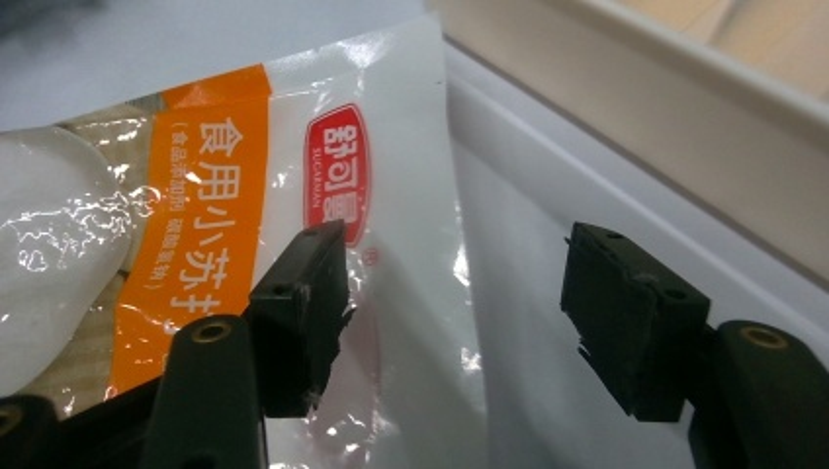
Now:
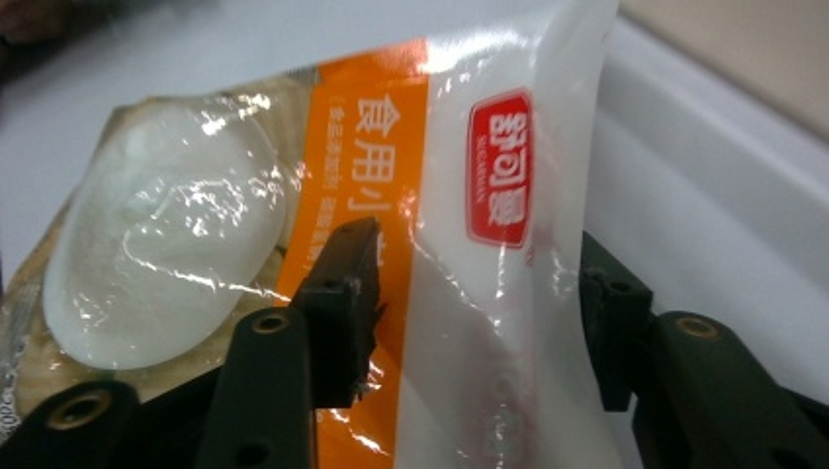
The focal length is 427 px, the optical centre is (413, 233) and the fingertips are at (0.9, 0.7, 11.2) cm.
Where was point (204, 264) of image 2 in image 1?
[39, 298]
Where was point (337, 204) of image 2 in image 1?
[184, 224]
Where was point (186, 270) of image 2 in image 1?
[18, 306]
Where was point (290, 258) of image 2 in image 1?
[132, 281]
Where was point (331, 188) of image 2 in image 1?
[177, 210]
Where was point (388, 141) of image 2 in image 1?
[232, 161]
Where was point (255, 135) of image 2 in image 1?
[96, 164]
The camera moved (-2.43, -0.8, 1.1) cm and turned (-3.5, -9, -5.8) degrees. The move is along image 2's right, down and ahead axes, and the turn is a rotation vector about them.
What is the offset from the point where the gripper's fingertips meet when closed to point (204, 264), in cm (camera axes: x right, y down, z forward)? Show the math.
In image 1: (39, 298)
Lens distortion: small
Corrected for the turn = (39, 298) rotated by (3.5, 9, 5.8) degrees = (142, 235)
Shift in x = 142 - 204 = -62 px
Pixels from centre = 142 - 413 = -271 px
Depth = (focal length × move right - pixels from centre × move ahead) / shift = (427 × (-2.43) - (-271) × 1.1) / (-62) = (-1037.61 - (-298.1)) / (-62) = -739.51 / (-62) = 11.9 cm
Right of the camera = (x - centre x) × depth / focal length = (204 - 413) × 11.9 / 427 = -5.8 cm
Down from the camera = (y - centre y) × depth / focal length = (264 - 233) × 11.9 / 427 = 0.9 cm
From the fingertips = (right, down, depth) - fingertips = (-5.8, 0.9, 11.9) - (0.9, 0.7, 11.2) = (-6.7, 0.2, 0.7) cm
Between the fingers? no
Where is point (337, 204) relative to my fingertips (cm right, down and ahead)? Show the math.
In image 1: (184, 224)
Lens distortion: small
Corrected for the turn = (184, 224) rotated by (3.5, 9, 5.8) degrees = (267, 181)
Shift in x = 267 - 337 = -70 px
Pixels from centre = 267 - 413 = -146 px
Depth = (focal length × move right - pixels from centre × move ahead) / shift = (427 × (-2.43) - (-146) × 1.1) / (-70) = (-1037.61 - (-160.6)) / (-70) = -877.01 / (-70) = 12.5 cm
Right of the camera = (x - centre x) × depth / focal length = (337 - 413) × 12.5 / 427 = -2.2 cm
Down from the camera = (y - centre y) × depth / focal length = (204 - 233) × 12.5 / 427 = -0.8 cm
From the fingertips = (right, down, depth) - fingertips = (-2.2, -0.8, 12.5) - (0.9, 0.7, 11.2) = (-3.1, -1.5, 1.3) cm
Between the fingers? no
